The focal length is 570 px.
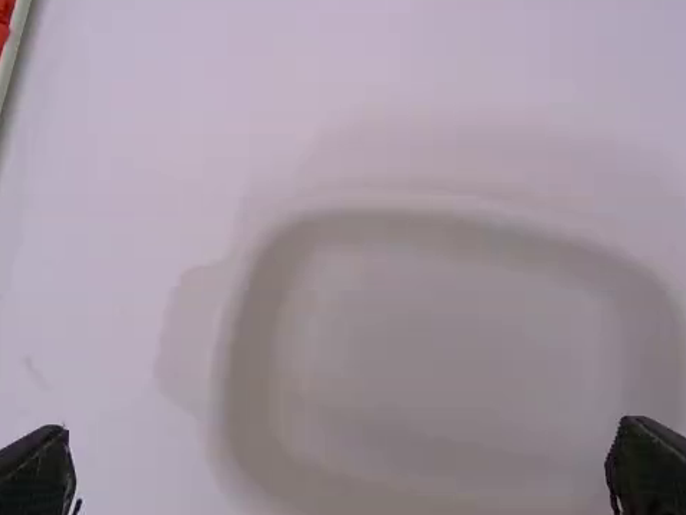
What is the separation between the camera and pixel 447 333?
263 mm

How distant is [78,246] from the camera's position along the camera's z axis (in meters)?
0.28

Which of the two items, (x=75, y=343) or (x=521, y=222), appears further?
(x=75, y=343)

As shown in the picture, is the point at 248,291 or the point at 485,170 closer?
the point at 248,291

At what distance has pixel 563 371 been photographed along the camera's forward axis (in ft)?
0.84

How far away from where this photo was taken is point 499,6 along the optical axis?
0.28m

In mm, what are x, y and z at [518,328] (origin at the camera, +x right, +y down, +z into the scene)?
(81, 33, 261)

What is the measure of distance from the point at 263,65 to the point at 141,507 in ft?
0.74

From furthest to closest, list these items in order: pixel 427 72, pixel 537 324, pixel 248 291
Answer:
1. pixel 427 72
2. pixel 537 324
3. pixel 248 291

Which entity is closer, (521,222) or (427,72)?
(521,222)

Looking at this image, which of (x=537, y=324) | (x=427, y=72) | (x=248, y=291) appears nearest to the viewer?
(x=248, y=291)

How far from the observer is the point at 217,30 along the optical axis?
0.29 metres

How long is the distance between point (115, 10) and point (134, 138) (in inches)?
2.90

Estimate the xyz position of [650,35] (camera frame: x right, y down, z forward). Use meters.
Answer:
(0.152, -0.110, 0.275)

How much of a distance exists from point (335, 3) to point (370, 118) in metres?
0.07

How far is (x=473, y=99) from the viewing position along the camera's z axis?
27.8cm

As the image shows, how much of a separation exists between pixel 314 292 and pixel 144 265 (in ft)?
0.29

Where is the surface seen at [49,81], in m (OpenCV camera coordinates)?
(-0.157, -0.094, 0.297)

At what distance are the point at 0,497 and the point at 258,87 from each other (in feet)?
0.80

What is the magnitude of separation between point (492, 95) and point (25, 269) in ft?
0.83

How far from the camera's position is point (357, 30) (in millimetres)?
287

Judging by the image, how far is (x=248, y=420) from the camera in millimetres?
247

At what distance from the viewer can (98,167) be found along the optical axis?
0.948ft
